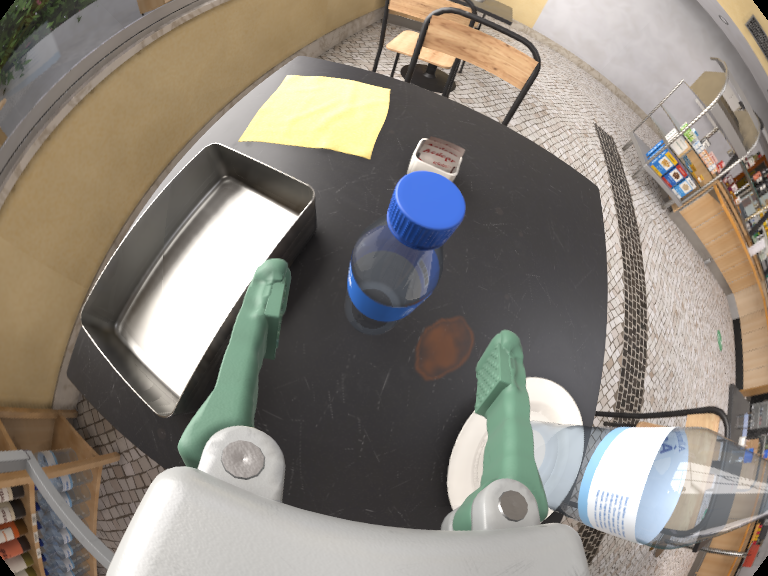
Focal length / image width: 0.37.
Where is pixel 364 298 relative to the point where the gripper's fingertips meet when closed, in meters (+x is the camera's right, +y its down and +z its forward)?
(-0.016, -0.009, 0.044)

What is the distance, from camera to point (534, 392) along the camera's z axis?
277 mm

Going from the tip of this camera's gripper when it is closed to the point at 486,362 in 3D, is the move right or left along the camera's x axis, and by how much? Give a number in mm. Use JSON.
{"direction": "right", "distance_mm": 47}

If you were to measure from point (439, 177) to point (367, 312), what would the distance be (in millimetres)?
112

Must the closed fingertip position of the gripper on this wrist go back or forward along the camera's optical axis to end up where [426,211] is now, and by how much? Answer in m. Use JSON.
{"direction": "back", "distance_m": 0.024}

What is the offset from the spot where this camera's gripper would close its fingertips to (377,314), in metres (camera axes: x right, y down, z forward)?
(-0.008, 0.002, 0.059)

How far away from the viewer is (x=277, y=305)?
0.322 ft

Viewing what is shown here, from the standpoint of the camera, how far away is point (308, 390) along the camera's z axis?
254 mm

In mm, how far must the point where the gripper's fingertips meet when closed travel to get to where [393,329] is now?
156

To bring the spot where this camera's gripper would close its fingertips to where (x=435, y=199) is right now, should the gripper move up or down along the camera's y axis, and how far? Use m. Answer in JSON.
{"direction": "up", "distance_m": 0.053}

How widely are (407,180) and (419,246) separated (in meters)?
0.03

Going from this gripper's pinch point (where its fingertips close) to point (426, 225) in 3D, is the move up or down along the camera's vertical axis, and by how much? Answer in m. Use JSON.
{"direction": "up", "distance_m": 0.041}

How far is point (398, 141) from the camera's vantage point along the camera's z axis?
0.38 m

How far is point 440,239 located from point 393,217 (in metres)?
0.02

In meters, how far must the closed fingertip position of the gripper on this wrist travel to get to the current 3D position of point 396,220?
0.05

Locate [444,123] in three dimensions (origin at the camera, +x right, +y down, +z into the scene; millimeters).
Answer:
(102, -277, 412)

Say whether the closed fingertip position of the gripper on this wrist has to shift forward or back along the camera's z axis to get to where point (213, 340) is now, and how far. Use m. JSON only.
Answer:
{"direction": "forward", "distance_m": 0.059}

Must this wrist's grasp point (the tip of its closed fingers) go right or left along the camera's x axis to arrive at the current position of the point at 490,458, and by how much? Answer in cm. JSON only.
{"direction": "right", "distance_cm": 3.2}

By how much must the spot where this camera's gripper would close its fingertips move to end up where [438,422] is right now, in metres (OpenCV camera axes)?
(0.053, 0.123, 0.130)

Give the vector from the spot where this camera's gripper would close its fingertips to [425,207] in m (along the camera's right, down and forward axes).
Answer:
(0.013, -0.049, -0.023)
